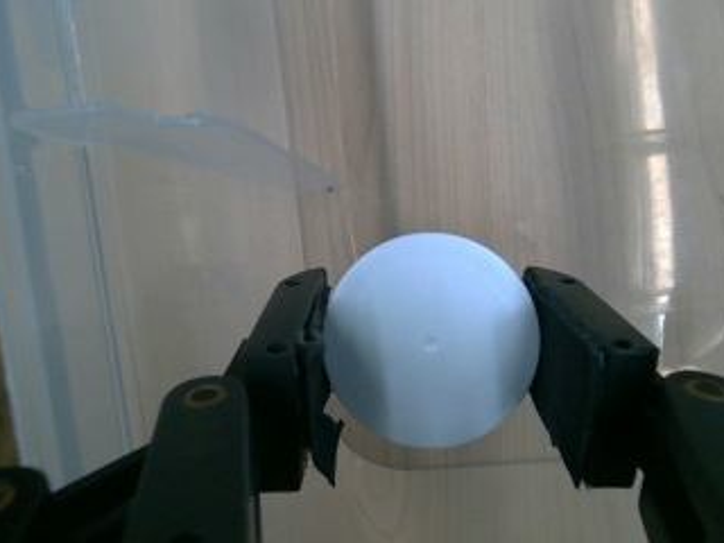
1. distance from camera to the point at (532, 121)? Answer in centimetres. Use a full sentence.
The camera sees the point at (532, 121) at a depth of 14.2 cm.
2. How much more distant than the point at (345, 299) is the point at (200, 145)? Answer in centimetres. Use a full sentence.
How much farther the point at (200, 145) is than the point at (345, 299) from the camera: 7.0 cm.
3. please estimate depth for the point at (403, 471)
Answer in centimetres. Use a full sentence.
By my estimate, the point at (403, 471) is 15.8 cm from the camera.
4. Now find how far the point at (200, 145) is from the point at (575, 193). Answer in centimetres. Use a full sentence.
The direct distance between the point at (575, 193) and the point at (200, 145) works out to 11.6 cm.
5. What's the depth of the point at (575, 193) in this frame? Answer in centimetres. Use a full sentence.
The distance from the camera to the point at (575, 193) is 14.2 cm.
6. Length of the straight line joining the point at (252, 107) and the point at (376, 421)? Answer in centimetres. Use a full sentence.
In the real scene, the point at (252, 107) and the point at (376, 421) are separated by 10.9 cm, point to point.
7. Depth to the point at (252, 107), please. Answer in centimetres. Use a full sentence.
The point at (252, 107) lies at roughly 15.4 cm from the camera.
